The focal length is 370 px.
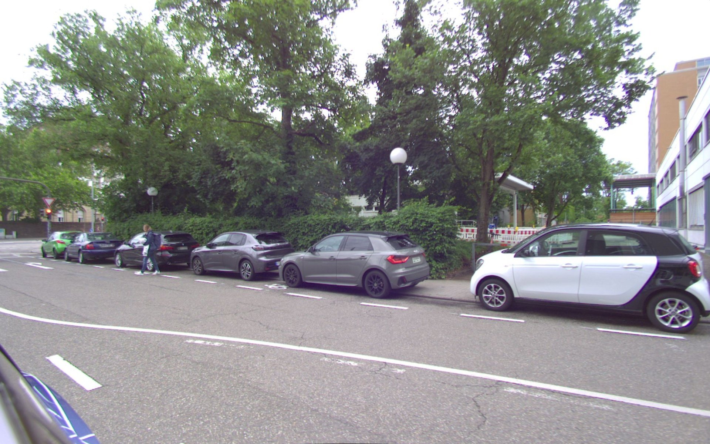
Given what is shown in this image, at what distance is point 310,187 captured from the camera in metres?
16.0

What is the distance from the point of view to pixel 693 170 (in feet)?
67.1

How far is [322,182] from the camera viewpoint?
15018 millimetres

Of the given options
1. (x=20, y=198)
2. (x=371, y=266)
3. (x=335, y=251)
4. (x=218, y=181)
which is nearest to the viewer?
(x=371, y=266)

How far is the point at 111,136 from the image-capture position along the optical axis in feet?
70.1

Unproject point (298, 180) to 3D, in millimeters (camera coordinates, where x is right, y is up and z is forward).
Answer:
(-1943, 1517, 14228)

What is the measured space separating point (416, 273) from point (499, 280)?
6.02 ft

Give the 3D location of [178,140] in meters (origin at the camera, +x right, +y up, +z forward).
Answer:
(-12.52, 5.74, 27.03)

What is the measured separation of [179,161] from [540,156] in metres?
19.6

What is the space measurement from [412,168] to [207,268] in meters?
8.25

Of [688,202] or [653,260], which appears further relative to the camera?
[688,202]

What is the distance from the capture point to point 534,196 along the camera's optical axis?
46.5 m

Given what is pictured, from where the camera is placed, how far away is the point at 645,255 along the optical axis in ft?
17.9

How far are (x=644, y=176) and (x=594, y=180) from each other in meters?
27.0

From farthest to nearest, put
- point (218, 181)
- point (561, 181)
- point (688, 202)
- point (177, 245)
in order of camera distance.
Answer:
point (561, 181) → point (688, 202) → point (218, 181) → point (177, 245)

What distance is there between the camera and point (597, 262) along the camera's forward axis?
18.9 feet

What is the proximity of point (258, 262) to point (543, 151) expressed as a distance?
1221 centimetres

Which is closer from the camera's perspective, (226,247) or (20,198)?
(226,247)

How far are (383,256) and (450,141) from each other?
972cm

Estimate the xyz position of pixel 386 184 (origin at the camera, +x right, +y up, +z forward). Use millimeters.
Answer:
(1632, 1547, 16407)

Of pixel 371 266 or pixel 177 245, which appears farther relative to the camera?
pixel 177 245

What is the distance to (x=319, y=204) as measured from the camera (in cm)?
1430

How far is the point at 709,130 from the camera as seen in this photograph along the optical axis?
16907 millimetres
